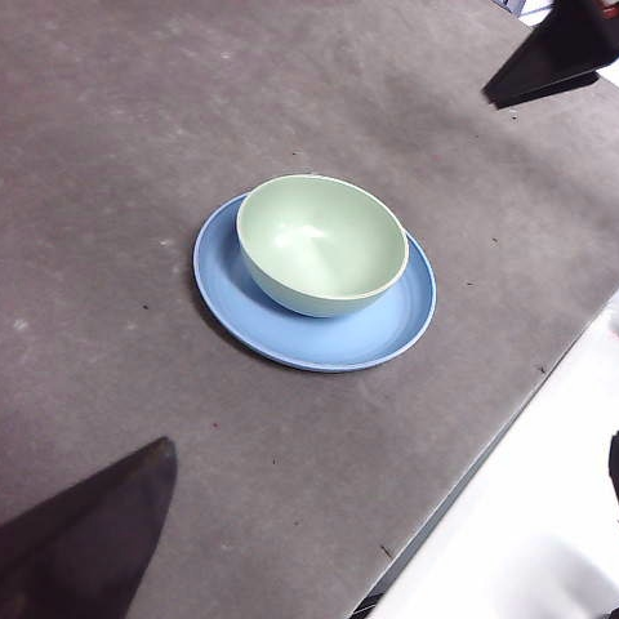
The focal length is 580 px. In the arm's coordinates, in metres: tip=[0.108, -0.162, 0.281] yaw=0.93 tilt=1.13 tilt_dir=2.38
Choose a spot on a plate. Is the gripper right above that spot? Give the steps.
Plate: pixel (361, 341)
Spot straight below the gripper: below the image
Offset right in the image ≈ 0.036 m
Offset up in the image ≈ 0.241 m
Image right, in the arm's axes = (cos(yaw), sin(yaw)) = (cos(0.93), sin(0.93)) = (0.598, 0.802)
Image up, in the arm's axes = (-sin(yaw), cos(yaw)) = (-0.802, 0.598)
Move = offset right × image right + offset up × image up = 0.036 × (0.598, 0.802) + 0.241 × (-0.802, 0.598) = (-0.172, 0.173) m
New position = tip + move = (0.108, -0.162) + (-0.172, 0.173) = (-0.064, 0.011) m
Length of the move = √((-0.172)² + 0.173²) = 0.244 m
Lined up (within 0.02 m)? 0.244 ≥ 0.02, so no
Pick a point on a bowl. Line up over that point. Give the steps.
Bowl: pixel (324, 245)
Spot straight below the gripper: below the image
Offset right in the image ≈ -0.004 m
Offset up in the image ≈ 0.336 m
Image right, in the arm's axes = (cos(yaw), sin(yaw)) = (cos(0.93), sin(0.93)) = (0.598, 0.802)
Image up, in the arm's axes = (-sin(yaw), cos(yaw)) = (-0.802, 0.598)
Move = offset right × image right + offset up × image up = -0.004 × (0.598, 0.802) + 0.336 × (-0.802, 0.598) = (-0.272, 0.198) m
New position = tip + move = (0.108, -0.162) + (-0.272, 0.198) = (-0.164, 0.036) m
Length of the move = √((-0.272)² + 0.198²) = 0.336 m
Lined up before the move (within 0.02 m)? 0.336 ≥ 0.02, so no
